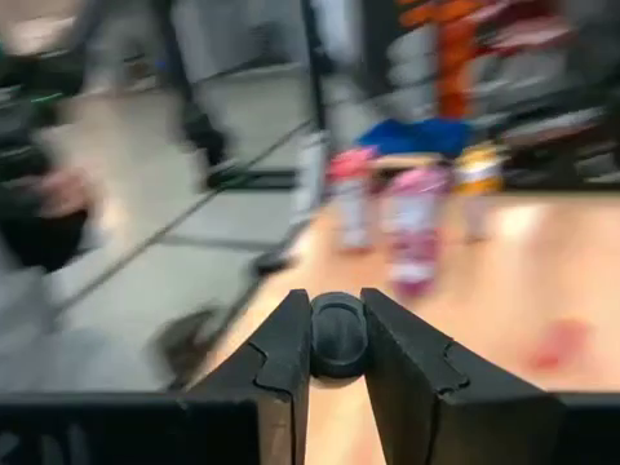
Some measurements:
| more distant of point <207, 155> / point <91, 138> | Point <91, 138>. |
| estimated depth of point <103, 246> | 2694 millimetres. |
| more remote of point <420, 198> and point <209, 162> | Point <209, 162>. |
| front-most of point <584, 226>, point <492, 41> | Point <584, 226>. |
